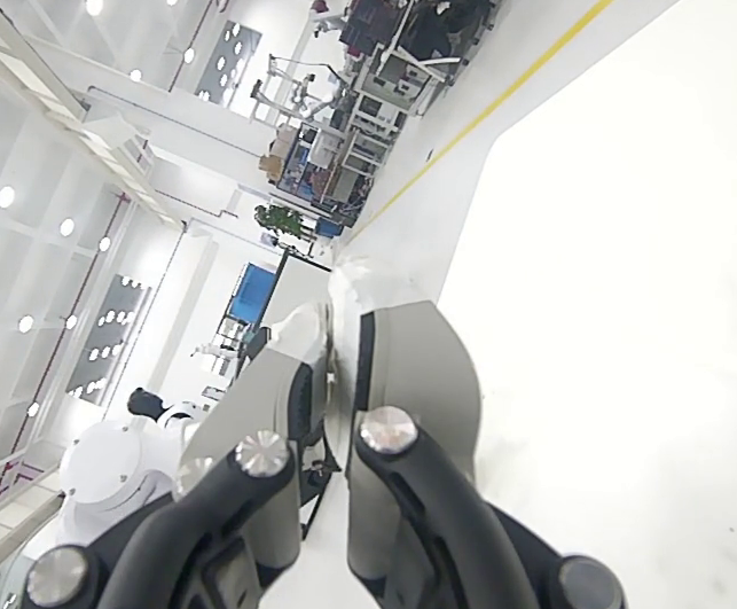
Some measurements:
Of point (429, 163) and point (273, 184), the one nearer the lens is point (429, 163).
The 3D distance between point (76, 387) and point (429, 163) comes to 5.1 meters.
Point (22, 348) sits 6.0 meters from the camera.
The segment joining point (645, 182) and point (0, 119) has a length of 5.3 meters.
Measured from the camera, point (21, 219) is 5.1 meters away.
